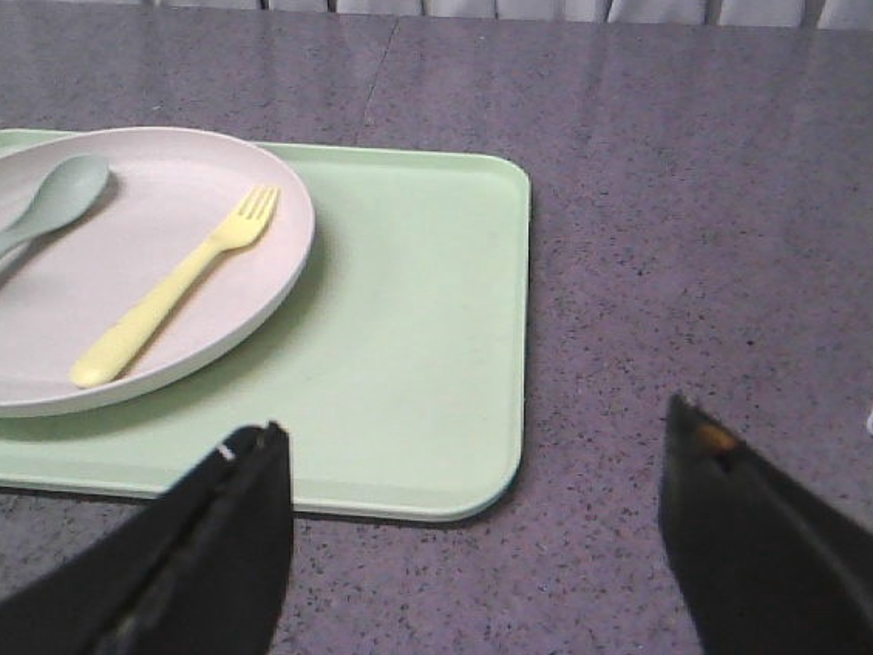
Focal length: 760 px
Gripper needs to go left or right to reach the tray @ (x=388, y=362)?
left
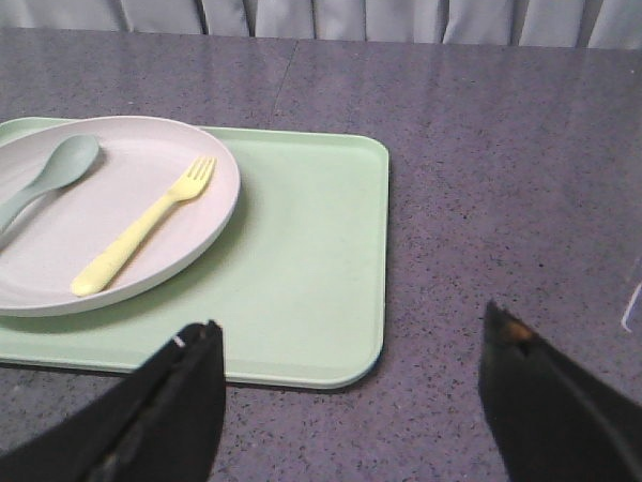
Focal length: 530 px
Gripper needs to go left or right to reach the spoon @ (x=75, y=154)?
left
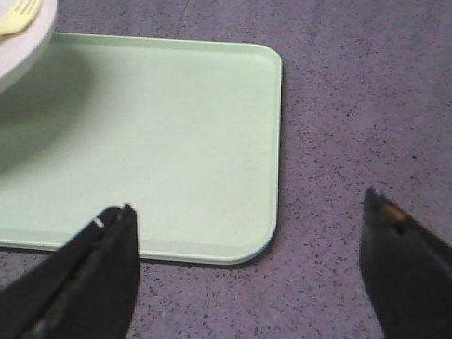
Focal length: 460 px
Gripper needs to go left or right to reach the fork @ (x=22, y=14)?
left
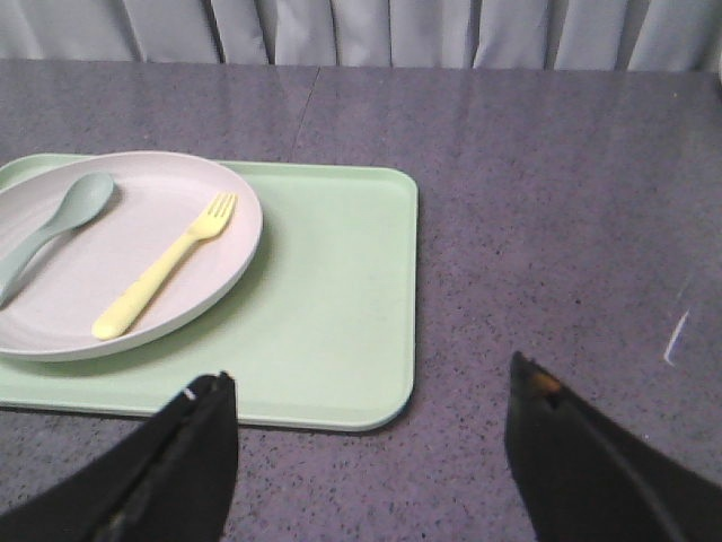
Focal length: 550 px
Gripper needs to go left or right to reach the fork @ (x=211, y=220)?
left
